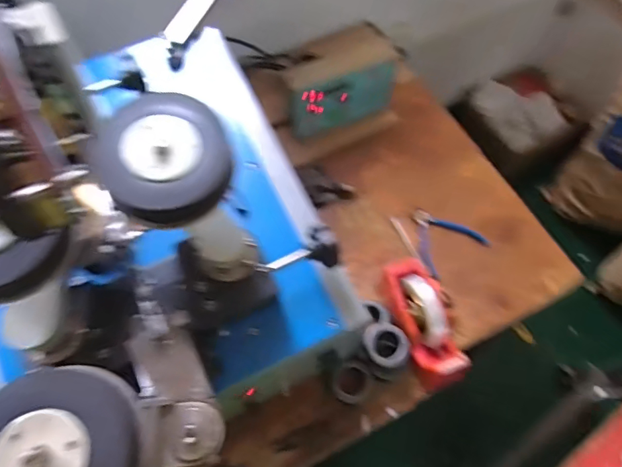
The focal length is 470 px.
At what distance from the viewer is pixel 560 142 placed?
60.64 inches

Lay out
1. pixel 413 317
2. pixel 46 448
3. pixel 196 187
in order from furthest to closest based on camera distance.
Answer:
pixel 413 317
pixel 196 187
pixel 46 448

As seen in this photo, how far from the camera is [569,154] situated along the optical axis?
155.2 cm

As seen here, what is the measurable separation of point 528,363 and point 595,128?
0.78 m

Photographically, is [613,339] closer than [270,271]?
No

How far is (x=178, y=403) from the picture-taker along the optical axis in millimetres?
490

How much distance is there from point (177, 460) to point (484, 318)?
57.3cm

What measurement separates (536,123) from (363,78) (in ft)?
3.04

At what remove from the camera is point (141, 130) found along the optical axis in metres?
0.46

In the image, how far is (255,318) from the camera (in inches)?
23.85

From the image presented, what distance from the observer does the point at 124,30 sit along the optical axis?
945 millimetres

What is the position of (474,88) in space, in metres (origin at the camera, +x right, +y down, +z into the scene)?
(0.567, -0.501, 1.633)

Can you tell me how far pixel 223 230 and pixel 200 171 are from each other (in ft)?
0.41

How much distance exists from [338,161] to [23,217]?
0.69m

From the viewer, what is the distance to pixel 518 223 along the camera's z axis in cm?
90.6

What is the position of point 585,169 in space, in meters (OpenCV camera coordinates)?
(0.859, -0.201, 1.478)

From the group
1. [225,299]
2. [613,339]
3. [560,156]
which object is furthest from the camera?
[560,156]

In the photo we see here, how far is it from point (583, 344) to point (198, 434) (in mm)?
1359

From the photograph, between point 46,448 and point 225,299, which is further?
point 225,299

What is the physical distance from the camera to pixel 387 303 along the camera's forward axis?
799mm

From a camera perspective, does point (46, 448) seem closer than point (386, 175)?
Yes

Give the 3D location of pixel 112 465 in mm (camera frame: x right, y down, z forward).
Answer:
(-156, 183, 371)

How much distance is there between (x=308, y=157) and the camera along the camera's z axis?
3.262 ft
